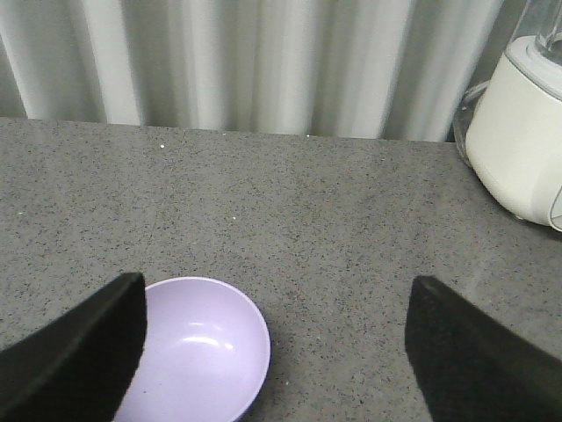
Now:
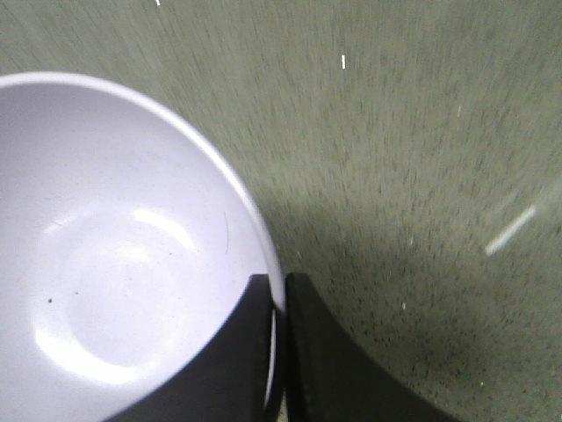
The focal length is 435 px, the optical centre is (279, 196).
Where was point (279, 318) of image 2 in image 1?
on the gripper
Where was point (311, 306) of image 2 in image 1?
on the gripper
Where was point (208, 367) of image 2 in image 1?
on the gripper
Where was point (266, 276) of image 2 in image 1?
on the gripper
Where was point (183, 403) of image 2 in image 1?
on the gripper
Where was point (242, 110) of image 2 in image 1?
[215, 200]
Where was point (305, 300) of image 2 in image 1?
on the gripper
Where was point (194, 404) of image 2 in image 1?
on the gripper
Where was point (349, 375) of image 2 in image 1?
on the gripper
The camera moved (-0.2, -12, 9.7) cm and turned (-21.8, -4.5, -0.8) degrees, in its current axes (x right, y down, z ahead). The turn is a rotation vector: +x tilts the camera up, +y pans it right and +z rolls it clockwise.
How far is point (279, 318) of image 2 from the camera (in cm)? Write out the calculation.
Same point in image 1: it moves with the camera, so can't triangulate
Depth ≈ 10.9 cm
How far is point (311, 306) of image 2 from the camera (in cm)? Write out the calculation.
Same point in image 1: it moves with the camera, so can't triangulate
Depth ≈ 9.7 cm
